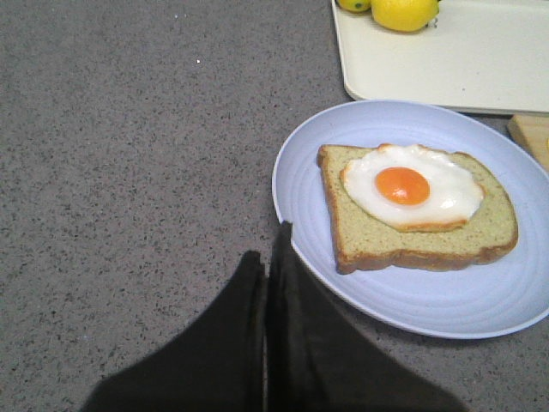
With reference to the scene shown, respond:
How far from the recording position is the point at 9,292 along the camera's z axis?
10.96 inches

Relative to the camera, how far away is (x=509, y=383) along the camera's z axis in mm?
262

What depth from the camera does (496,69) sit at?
1.617 feet

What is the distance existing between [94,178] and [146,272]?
0.338ft

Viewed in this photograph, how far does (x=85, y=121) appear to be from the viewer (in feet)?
1.286

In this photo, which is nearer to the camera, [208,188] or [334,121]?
[208,188]

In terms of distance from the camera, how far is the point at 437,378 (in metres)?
0.261

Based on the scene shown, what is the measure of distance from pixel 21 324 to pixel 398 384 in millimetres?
276

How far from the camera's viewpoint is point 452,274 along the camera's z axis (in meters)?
0.307

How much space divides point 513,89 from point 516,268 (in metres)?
0.244

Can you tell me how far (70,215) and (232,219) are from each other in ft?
0.401

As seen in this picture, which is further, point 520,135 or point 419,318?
point 520,135

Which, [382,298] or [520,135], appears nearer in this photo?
[382,298]

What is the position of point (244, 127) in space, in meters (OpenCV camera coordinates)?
(-0.029, -0.057, 0.401)

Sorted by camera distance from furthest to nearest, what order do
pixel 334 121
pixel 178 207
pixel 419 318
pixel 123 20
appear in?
pixel 123 20 → pixel 334 121 → pixel 178 207 → pixel 419 318

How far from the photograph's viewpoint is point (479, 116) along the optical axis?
0.435m

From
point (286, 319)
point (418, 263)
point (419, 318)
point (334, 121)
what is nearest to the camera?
point (286, 319)

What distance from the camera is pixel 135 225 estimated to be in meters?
0.319

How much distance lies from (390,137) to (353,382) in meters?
0.351

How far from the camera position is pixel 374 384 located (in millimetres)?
61

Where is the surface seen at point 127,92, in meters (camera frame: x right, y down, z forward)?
(-0.149, -0.095, 0.425)

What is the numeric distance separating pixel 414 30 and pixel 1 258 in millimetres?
507

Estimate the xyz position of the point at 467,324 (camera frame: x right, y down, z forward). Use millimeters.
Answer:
(124, 88, 272)
